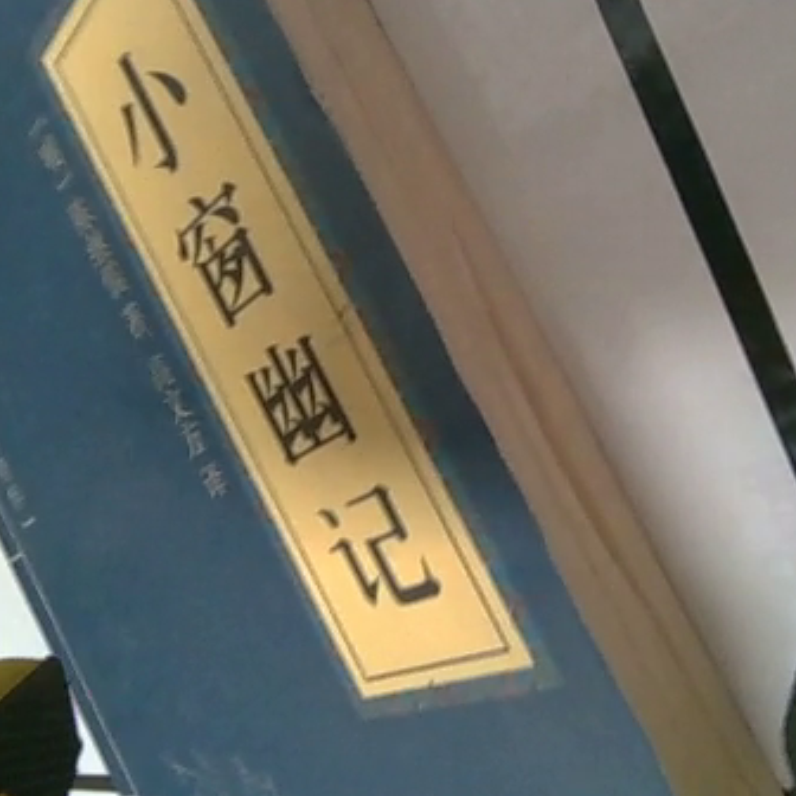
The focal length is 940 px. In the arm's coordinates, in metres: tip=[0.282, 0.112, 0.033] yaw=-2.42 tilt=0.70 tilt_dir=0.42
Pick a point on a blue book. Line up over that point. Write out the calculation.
Blue book: at (344, 681)
Where the gripper would land: (493, 657)
Error right in the image ≈ -0.023 m
Error up in the image ≈ -0.012 m
Image right, in the arm's axes = (cos(yaw), sin(yaw)) = (cos(-2.42), sin(-2.42)) = (-0.751, -0.661)
Image up, in the arm's axes = (-sin(yaw), cos(yaw)) = (0.661, -0.751)
Move = error right * image right + error up * image up = -0.023 * (-0.751, -0.661) + (-0.012) * (0.661, -0.751) = (0.009, 0.024) m
New position = tip + move = (0.282, 0.112) + (0.009, 0.024) = (0.291, 0.136) m
Distance to move = sqrt(0.009^2 + 0.024^2) = 0.026 m
Lined up already (within 0.02 m)? 0.026 >= 0.02, so no
